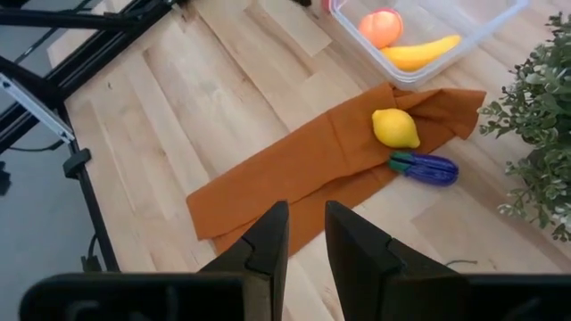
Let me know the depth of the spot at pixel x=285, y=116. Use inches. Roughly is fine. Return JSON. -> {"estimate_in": 17}
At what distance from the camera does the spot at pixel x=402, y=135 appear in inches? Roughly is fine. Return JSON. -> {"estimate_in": 13}
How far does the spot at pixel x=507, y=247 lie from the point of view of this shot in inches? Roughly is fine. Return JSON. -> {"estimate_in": 12}
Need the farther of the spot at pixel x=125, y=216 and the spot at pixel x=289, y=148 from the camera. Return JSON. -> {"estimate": "spot at pixel x=125, y=216"}
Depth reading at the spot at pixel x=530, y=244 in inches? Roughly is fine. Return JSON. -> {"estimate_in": 12}
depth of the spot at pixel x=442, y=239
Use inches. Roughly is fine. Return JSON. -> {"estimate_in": 13}
